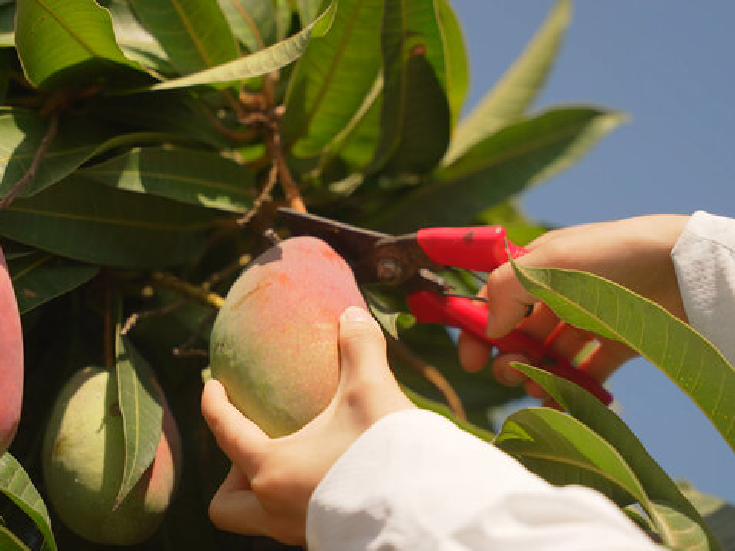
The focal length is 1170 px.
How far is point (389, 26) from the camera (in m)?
0.648
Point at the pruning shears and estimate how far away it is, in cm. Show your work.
Pixel: (434, 288)
Opposite edges: (280, 208), (608, 392)
Span in pixels = sqrt((608 - 280)^2 + (392 - 208)^2) = 376 px
Actual span ≈ 20.0 cm
Depth = focal length * actual span / span in pixels = 1170 * 20.0 / 376 = 62.2 cm
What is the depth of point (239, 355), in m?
0.536
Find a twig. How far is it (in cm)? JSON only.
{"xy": [31, 169], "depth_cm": 57.0}
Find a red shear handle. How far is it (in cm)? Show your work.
Pixel: (507, 343)
Opposite edges: (412, 293), (610, 394)
Span in pixels = sqrt((610 - 412)^2 + (394 - 293)^2) = 222 px
Actual span ≈ 12.1 cm
Depth = focal length * actual span / span in pixels = 1170 * 12.1 / 222 = 63.8 cm
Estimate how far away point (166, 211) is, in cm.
66.0
